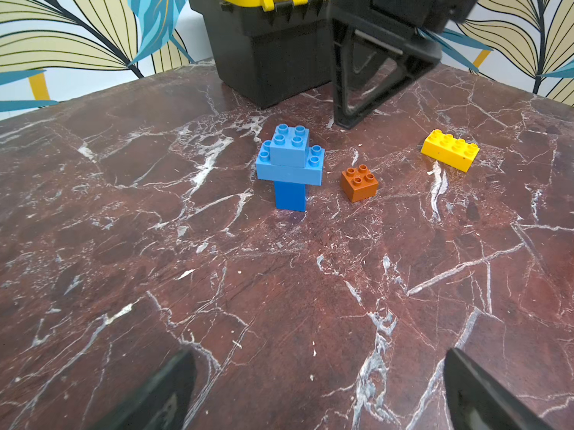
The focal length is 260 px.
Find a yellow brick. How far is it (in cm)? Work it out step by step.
Pixel: (449, 149)
Edges: (444, 163), (455, 138)
Size in pixels = √((455 − 444)² + (163 − 138)²) = 27 px
Actual size ≈ 3.7 cm
Depth = focal length × actual size / size in pixels = 260 × 3.7 / 27 = 35.6 cm
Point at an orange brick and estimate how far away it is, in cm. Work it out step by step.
Pixel: (359, 182)
Edges: (344, 192), (373, 174)
Size in pixels = √((373 − 344)² + (192 − 174)²) = 34 px
Actual size ≈ 3.8 cm
Depth = focal length × actual size / size in pixels = 260 × 3.8 / 34 = 29.1 cm
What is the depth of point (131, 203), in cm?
28.1
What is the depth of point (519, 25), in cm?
50.5
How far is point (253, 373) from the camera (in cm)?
18.4
